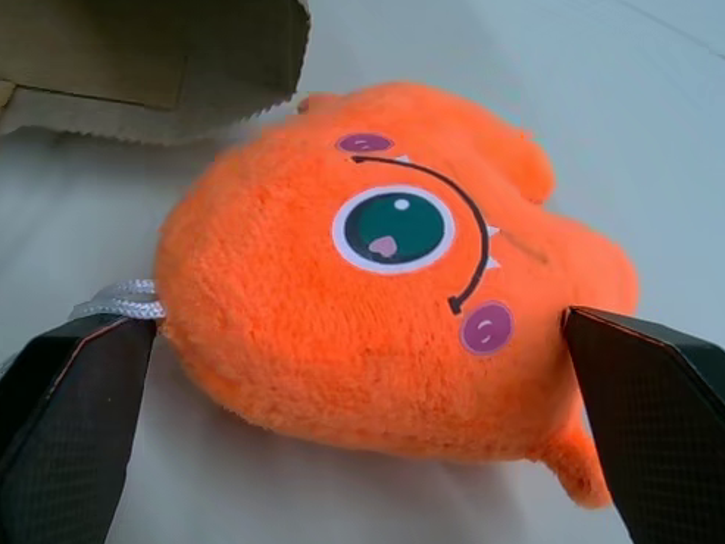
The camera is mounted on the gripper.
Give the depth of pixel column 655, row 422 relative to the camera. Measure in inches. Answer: Roughly 3 in from the viewpoint.
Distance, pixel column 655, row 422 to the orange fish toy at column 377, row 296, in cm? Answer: Estimated: 4 cm.
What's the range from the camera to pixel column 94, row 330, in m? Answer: 0.07 m.
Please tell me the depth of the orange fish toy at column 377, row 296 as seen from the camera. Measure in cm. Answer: 10 cm.
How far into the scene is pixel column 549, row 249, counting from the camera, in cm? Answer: The depth is 11 cm.
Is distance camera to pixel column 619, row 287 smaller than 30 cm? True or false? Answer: True
